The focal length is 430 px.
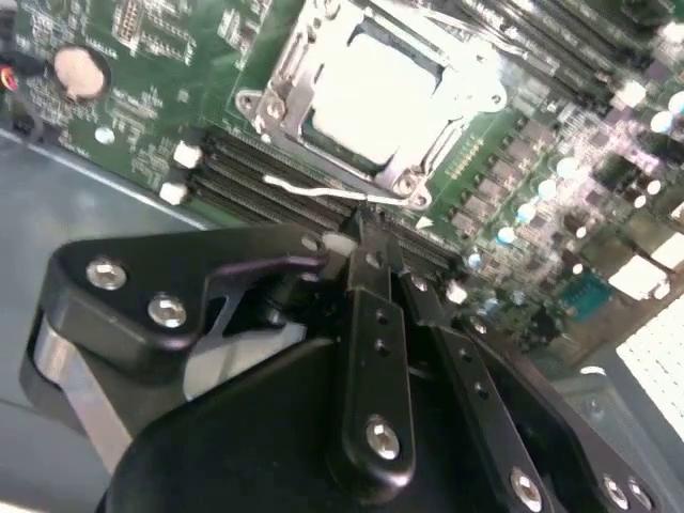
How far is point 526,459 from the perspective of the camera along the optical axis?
71 millimetres

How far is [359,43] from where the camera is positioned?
167 mm

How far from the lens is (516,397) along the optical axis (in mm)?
100

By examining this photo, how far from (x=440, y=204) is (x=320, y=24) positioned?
0.098 meters

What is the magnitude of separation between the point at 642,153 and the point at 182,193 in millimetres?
213

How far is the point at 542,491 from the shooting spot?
0.066m

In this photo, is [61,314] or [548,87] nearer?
[61,314]

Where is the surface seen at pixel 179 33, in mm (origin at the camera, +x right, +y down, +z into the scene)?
(-66, -91, 173)

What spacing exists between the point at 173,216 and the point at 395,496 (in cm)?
17.9

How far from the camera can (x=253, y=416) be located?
0.064 meters

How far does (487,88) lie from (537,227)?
7.6 cm

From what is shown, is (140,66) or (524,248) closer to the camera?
(140,66)

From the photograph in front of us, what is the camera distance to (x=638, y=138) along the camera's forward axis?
0.191 metres

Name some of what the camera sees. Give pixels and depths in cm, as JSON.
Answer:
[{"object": "cpu cover", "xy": [280, 80], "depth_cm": 17.7}, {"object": "thin metal locking lever", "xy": [315, 192], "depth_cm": 20.7}]

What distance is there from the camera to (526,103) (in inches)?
7.26

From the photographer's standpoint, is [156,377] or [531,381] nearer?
[156,377]

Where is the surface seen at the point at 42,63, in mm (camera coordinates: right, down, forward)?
(-128, -82, 179)

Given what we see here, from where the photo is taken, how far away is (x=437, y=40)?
171 millimetres
